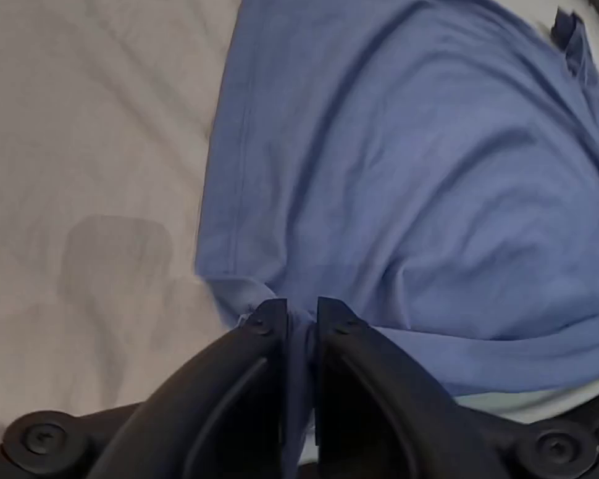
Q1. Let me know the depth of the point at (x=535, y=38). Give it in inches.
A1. 13.9 in, roughly.

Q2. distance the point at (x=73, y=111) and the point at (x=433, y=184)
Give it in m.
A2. About 0.218 m apart.

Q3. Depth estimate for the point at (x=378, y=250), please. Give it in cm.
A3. The point at (x=378, y=250) sits about 18.9 cm away.

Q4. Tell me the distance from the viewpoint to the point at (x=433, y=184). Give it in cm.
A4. Approximately 21.2 cm.

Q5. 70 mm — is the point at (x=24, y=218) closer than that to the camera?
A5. nope

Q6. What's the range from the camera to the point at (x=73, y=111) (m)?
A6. It's roughly 0.153 m from the lens.

